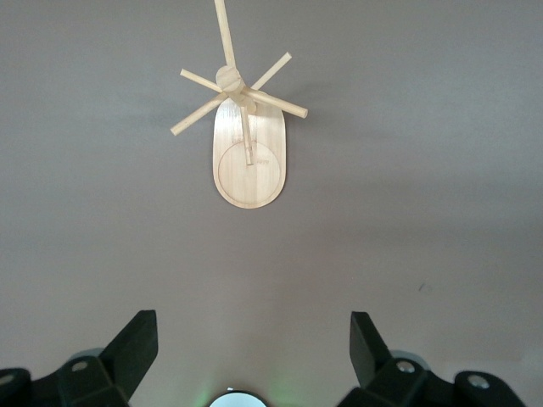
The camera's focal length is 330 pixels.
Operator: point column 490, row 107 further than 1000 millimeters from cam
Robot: No
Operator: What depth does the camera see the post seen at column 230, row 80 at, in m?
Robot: 0.326
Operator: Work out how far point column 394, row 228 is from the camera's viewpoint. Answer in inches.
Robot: 25.8
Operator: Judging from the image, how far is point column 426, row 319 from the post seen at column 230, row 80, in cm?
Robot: 63.4
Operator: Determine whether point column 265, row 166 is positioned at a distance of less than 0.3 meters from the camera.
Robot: No
